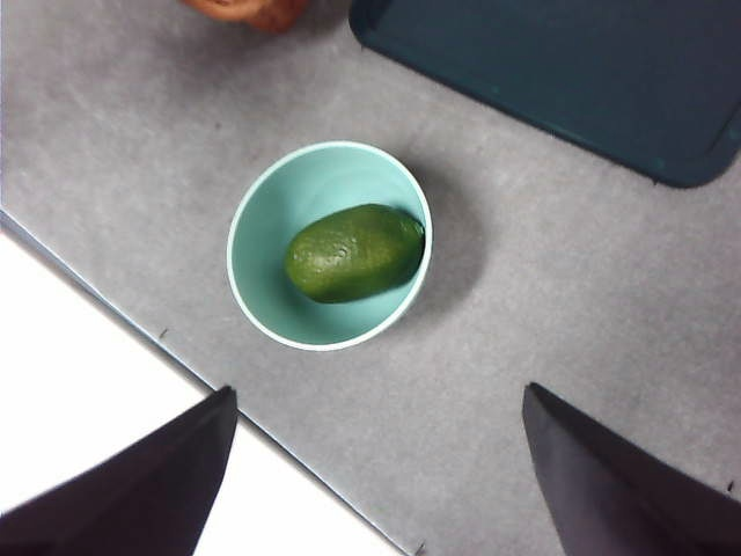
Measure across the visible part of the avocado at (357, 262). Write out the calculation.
Physical size: about 5.2 cm
Edges: (342, 211), (368, 296)
Size in pixels = sqrt((368 - 342)^2 + (296 - 211)^2) = 89 px
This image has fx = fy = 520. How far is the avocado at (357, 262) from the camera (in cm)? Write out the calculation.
Distance from the camera = focal length * physical size / size in pixels = 520 * 5.2 / 89 = 30.4 cm
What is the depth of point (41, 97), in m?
0.451
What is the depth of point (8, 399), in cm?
38.9
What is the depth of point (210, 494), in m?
0.107
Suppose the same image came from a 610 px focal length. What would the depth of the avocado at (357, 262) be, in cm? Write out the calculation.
Distance from the camera = focal length * physical size / size in pixels = 610 * 5.2 / 89 = 35.6 cm
